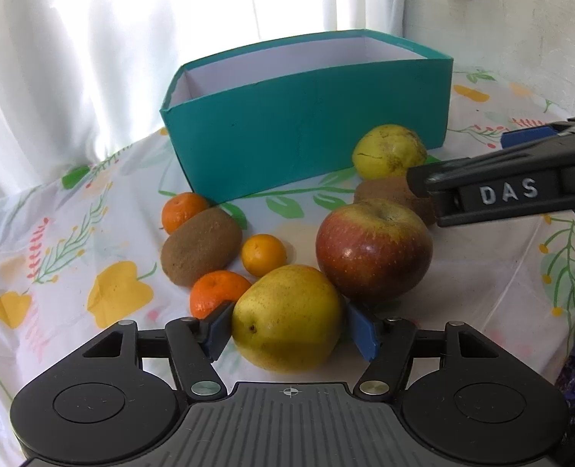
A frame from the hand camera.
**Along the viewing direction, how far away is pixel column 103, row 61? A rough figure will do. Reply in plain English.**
Seen from the camera, pixel column 103, row 61 lies at a depth of 0.30 meters.

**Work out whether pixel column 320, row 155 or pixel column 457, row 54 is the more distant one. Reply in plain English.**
For pixel column 320, row 155 versus pixel column 457, row 54, the deeper object is pixel column 457, row 54.

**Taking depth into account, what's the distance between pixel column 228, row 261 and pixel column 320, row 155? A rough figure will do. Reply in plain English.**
The segment joining pixel column 228, row 261 and pixel column 320, row 155 has a length of 0.13 meters.

